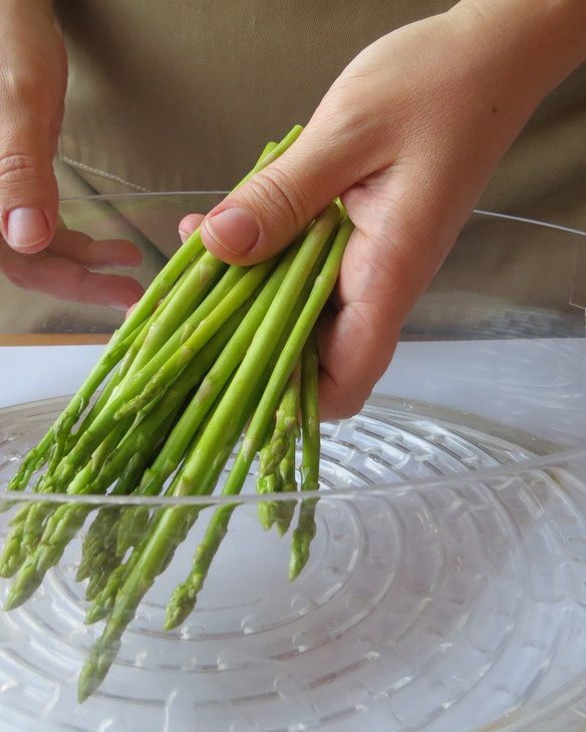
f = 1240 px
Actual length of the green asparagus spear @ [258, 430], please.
The longest measurement of the green asparagus spear @ [258, 430] is around 13 centimeters.
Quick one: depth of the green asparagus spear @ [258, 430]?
The distance between the camera and the green asparagus spear @ [258, 430] comes out to 37 centimeters.
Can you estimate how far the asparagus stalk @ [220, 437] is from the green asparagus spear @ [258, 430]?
The straight-line distance between the green asparagus spear @ [258, 430] and the asparagus stalk @ [220, 437] is 1 centimeter.
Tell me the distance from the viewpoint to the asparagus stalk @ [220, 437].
The z-distance from the camera to the asparagus stalk @ [220, 437] is 36 centimeters.
